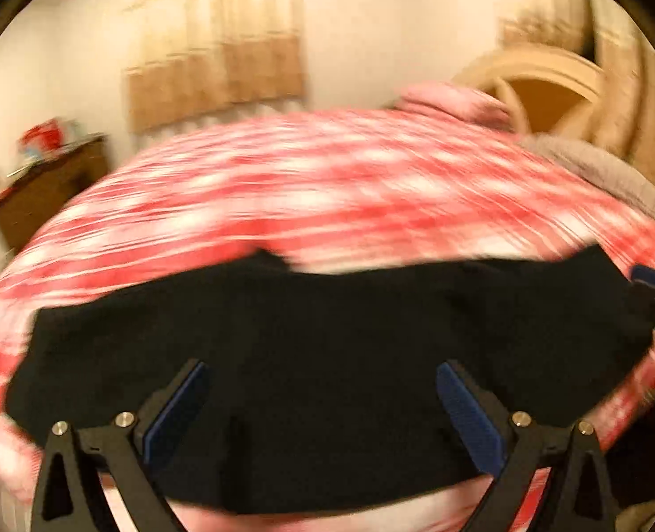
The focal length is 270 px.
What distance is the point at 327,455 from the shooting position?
111mm

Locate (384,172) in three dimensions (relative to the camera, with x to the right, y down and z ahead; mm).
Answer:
(91, -150, 412)

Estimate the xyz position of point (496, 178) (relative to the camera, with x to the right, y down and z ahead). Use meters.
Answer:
(0.318, -0.170, 0.422)

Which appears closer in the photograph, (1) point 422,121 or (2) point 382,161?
(2) point 382,161

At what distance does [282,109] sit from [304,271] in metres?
2.220

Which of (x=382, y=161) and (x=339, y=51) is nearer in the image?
(x=382, y=161)

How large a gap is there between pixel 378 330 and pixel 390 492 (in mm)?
97

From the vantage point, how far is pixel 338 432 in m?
0.121

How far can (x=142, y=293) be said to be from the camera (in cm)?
17.9

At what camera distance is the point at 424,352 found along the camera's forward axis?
150 mm

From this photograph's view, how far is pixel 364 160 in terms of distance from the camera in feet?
1.544

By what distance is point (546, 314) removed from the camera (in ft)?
0.511

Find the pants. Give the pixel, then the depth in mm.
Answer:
(330, 380), 140 mm

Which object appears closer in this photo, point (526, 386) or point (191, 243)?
point (526, 386)

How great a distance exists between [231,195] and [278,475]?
0.345 m

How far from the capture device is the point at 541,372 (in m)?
0.125

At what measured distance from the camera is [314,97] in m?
1.965

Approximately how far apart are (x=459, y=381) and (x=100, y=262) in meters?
0.371
